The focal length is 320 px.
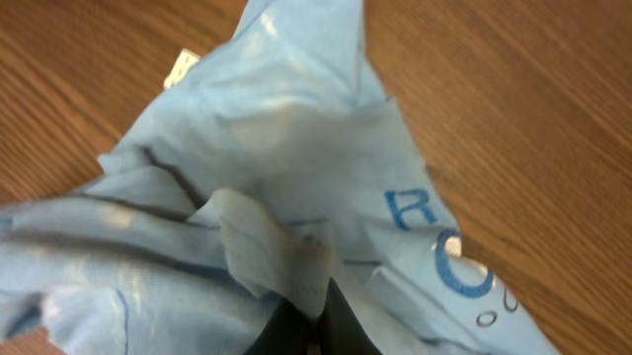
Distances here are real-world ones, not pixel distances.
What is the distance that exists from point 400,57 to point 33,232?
0.23 metres

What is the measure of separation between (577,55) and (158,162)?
276 millimetres

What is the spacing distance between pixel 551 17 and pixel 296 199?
0.674 ft

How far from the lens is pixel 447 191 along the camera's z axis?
20.9cm

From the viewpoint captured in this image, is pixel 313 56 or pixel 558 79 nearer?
pixel 313 56

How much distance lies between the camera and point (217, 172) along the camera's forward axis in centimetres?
18.9

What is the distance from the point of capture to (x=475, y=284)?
188 mm

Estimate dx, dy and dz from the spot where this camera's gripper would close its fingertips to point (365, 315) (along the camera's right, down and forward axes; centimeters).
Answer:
(2.8, 3.7, 7.1)

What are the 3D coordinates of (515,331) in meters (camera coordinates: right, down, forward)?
(0.128, 0.098, 0.200)

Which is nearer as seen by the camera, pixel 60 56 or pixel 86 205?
pixel 86 205

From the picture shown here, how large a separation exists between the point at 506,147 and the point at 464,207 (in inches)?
1.90

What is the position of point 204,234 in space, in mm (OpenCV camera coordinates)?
(-58, 31, 171)

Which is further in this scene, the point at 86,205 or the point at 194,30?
the point at 194,30

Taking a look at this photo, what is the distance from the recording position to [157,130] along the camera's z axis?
18.7 centimetres

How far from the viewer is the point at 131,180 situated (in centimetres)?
17.9

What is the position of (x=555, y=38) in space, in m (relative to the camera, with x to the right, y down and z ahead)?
(0.160, -0.091, 0.209)

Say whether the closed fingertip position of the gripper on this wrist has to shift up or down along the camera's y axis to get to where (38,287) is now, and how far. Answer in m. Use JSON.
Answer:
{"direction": "down", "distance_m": 0.022}

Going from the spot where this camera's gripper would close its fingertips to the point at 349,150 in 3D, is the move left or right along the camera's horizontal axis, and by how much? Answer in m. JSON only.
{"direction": "right", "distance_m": 0.022}

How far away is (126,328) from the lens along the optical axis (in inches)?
6.64

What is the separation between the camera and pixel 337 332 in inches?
2.38

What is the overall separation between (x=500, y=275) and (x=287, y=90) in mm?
184

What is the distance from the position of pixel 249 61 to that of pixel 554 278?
0.24 metres

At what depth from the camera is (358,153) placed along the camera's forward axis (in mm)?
194

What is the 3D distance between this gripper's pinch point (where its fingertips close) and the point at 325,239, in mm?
99

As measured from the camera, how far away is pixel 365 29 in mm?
204
